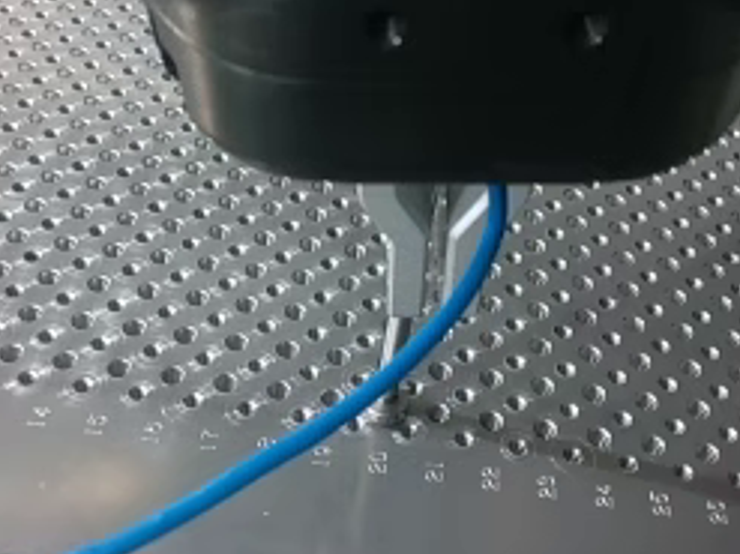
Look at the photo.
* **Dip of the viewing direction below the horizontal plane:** 46 deg
